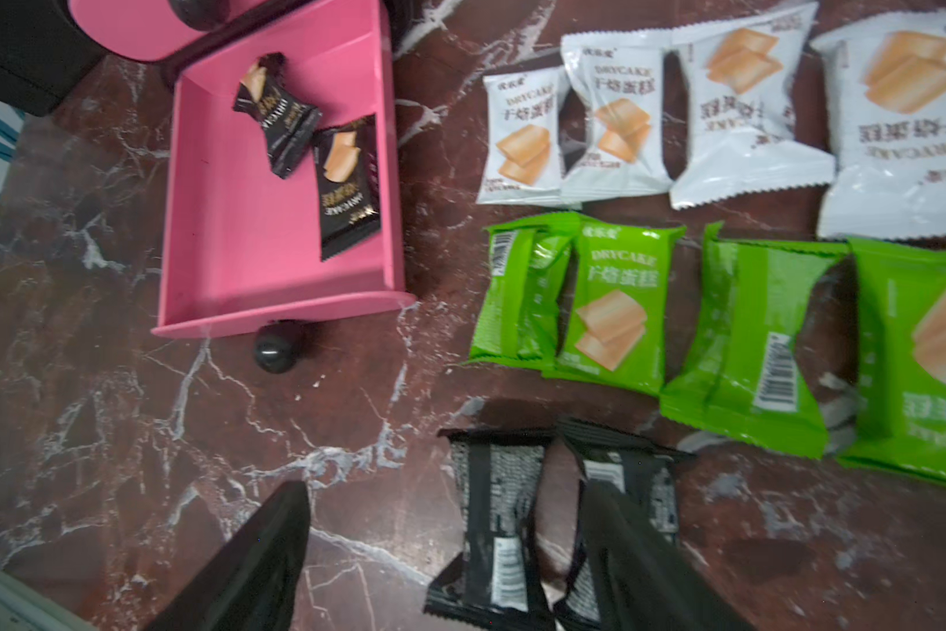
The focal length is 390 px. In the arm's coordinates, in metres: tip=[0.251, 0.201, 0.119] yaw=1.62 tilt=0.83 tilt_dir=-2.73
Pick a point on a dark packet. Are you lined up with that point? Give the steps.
Dark packet: pixel (288, 119)
Where the gripper would land if lowered vertically: (514, 460)
Gap right in the image ≈ -0.136 m
Gap up in the image ≈ 0.188 m
Image right, in the arm's axes = (cos(yaw), sin(yaw)) = (cos(1.62), sin(1.62)) = (-0.049, 0.999)
Image up, in the arm's axes = (-sin(yaw), cos(yaw)) = (-0.999, -0.049)
Move = gap right * image right + gap up * image up = -0.136 * (-0.049, 0.999) + 0.188 * (-0.999, -0.049) = (-0.181, -0.145) m
Goal = tip + move = (0.251, 0.201) + (-0.181, -0.145) = (0.070, 0.056) m
Distance to move = sqrt((-0.181)^2 + (-0.145)^2) = 0.232 m
Lined up (within 0.02 m)? 0.232 >= 0.02, so no
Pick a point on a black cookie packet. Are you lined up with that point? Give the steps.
Black cookie packet: pixel (346, 160)
Where the gripper would land if lowered vertically: (514, 460)
Gap right in the image ≈ -0.095 m
Gap up in the image ≈ 0.154 m
Image right, in the arm's axes = (cos(yaw), sin(yaw)) = (cos(1.62), sin(1.62)) = (-0.049, 0.999)
Image up, in the arm's axes = (-sin(yaw), cos(yaw)) = (-0.999, -0.049)
Move = gap right * image right + gap up * image up = -0.095 * (-0.049, 0.999) + 0.154 * (-0.999, -0.049) = (-0.149, -0.102) m
Goal = tip + move = (0.251, 0.201) + (-0.149, -0.102) = (0.102, 0.099) m
Distance to move = sqrt((-0.149)^2 + (-0.102)^2) = 0.181 m
Lined up (within 0.02 m)? 0.181 >= 0.02, so no
